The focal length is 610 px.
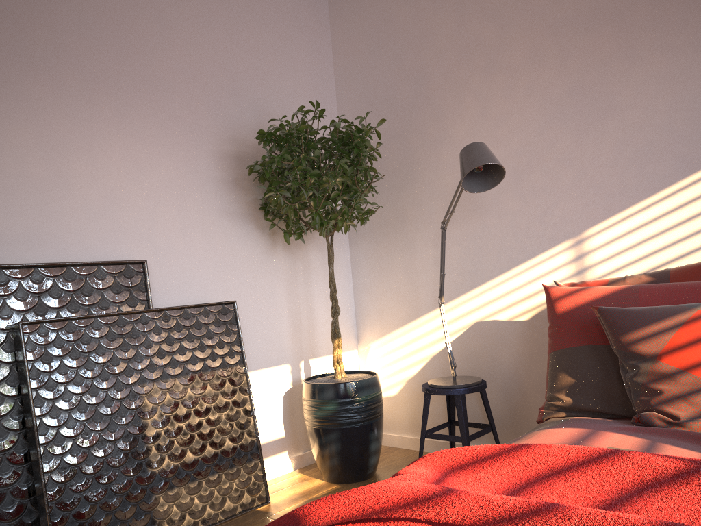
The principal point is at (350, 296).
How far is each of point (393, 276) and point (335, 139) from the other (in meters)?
0.95

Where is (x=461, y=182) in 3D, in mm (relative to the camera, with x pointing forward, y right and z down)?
(2591, 473, -486)

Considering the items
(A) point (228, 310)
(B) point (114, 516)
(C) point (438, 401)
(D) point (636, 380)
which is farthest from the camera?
(C) point (438, 401)

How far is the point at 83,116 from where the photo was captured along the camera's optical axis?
2.72 m

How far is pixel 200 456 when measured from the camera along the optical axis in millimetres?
2782

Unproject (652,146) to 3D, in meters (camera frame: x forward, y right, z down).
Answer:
(2.69, 1.34, -0.67)

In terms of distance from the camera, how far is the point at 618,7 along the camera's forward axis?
274cm

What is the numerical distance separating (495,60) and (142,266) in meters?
2.07

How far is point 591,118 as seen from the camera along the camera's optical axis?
2.86 metres

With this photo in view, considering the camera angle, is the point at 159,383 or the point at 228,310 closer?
the point at 159,383

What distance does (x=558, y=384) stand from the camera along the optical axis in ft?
7.44

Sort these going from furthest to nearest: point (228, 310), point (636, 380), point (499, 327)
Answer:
point (499, 327)
point (228, 310)
point (636, 380)

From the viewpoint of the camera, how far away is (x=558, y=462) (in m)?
1.35

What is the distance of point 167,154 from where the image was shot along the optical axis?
302cm

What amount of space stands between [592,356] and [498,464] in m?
0.95

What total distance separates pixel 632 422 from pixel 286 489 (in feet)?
6.19

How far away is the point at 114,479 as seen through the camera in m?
2.48

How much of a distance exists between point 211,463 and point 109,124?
1638 mm

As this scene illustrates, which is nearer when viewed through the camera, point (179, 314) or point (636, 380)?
point (636, 380)

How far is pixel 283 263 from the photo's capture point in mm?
3543

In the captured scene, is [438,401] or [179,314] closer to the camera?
[179,314]

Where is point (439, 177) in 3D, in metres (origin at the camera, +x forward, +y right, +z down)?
(3.46, 0.51, -0.68)

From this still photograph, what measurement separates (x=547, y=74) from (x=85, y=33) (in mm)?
2187
